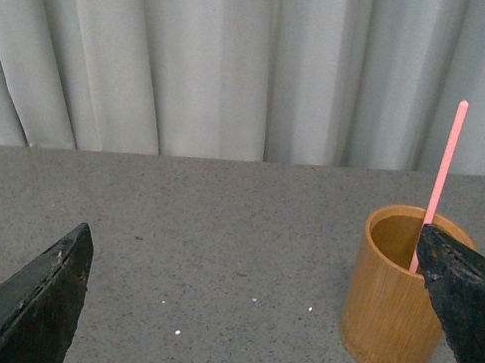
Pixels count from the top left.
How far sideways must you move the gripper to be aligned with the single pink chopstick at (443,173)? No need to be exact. 18 centimetres right
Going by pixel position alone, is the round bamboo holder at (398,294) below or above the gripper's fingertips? Below
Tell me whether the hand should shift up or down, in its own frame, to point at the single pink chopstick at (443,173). Down
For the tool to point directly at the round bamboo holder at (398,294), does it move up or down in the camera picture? Down
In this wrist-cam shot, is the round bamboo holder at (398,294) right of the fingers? Yep
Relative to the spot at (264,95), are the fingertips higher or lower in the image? Lower
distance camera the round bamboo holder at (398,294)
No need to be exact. 29 centimetres
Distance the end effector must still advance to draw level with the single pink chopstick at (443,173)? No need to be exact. 19 centimetres
